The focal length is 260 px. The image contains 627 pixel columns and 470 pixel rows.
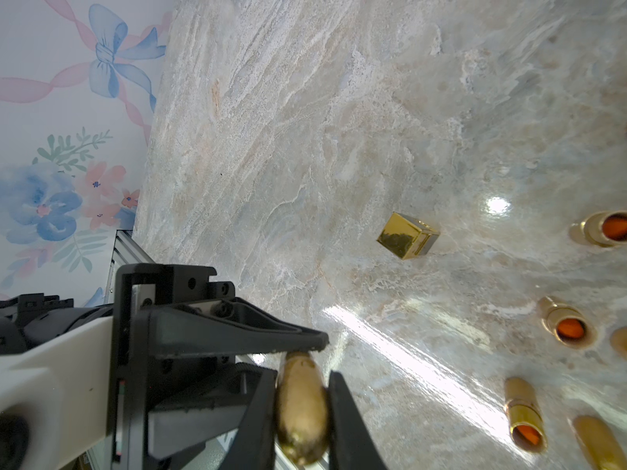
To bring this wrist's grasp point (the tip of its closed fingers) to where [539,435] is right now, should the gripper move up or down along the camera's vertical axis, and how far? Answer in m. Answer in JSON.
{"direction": "down", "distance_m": 0.057}

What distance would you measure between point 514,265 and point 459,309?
0.170ft

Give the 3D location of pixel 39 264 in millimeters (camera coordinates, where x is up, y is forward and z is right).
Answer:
(-54, 505, -545)

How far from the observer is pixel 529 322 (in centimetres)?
20.0

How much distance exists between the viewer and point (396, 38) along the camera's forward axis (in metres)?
0.258

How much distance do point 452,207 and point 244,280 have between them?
0.270m

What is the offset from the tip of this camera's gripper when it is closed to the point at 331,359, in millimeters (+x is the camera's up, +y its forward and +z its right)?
(-77, 194, 21)

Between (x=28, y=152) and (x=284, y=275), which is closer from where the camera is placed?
(x=284, y=275)

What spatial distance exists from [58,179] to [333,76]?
0.548 m

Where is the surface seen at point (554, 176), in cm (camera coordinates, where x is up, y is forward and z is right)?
(3.9, 19.4, 17.3)

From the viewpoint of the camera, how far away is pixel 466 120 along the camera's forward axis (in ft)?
0.737

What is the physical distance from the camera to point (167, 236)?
482mm

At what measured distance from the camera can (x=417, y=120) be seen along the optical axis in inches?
9.68

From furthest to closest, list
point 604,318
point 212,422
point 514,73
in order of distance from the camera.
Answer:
point 514,73, point 604,318, point 212,422

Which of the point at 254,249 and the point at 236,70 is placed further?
the point at 236,70

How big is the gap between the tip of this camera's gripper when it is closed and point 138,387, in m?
0.079

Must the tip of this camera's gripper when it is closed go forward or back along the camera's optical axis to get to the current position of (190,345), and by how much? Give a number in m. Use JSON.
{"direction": "forward", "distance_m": 0.021}

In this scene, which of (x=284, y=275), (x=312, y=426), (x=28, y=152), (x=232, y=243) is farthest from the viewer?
(x=28, y=152)

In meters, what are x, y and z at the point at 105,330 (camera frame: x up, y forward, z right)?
(-0.042, 0.122, -0.099)

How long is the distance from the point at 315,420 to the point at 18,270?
70.1 centimetres

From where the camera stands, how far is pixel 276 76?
343 millimetres

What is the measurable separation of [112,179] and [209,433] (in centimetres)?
62.2

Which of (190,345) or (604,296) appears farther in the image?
(604,296)

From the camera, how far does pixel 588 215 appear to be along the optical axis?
7.27 inches

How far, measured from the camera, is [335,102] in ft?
0.962

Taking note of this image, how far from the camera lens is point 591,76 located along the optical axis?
0.608 ft

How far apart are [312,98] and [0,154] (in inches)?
20.79
